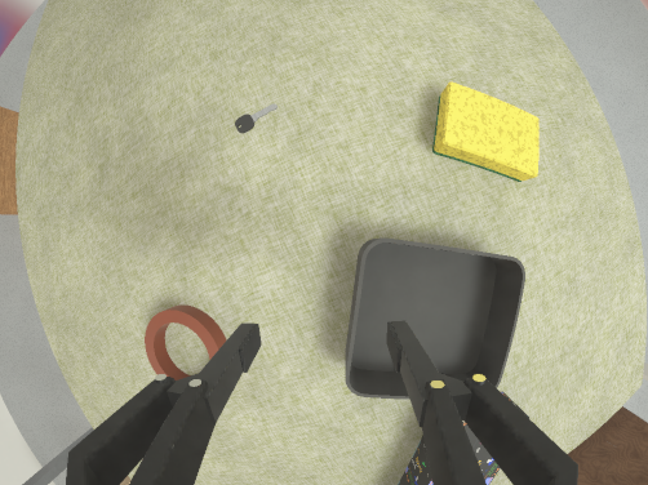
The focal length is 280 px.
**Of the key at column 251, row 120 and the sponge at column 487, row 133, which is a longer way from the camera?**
The key

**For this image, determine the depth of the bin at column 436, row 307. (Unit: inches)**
10.2 inches

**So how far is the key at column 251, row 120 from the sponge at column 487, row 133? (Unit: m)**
0.239 meters

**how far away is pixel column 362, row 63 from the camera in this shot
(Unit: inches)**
10.4 inches

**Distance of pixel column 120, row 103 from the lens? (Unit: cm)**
28.7 centimeters

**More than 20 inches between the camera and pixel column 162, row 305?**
No

